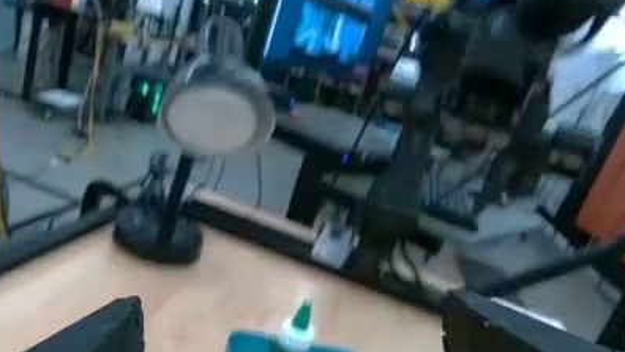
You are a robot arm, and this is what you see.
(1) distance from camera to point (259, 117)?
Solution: 553 mm
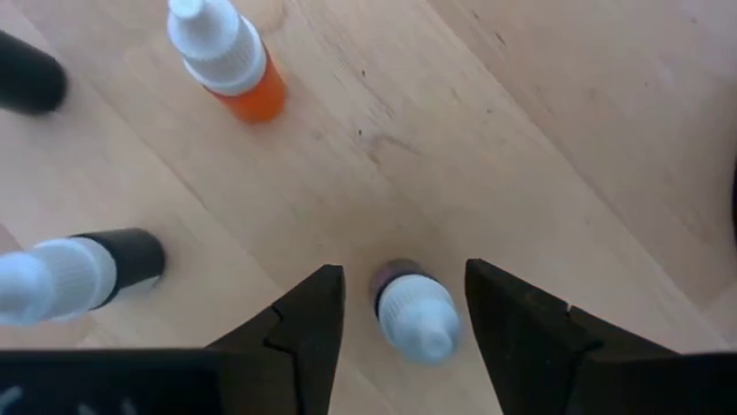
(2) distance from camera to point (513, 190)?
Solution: 120 mm
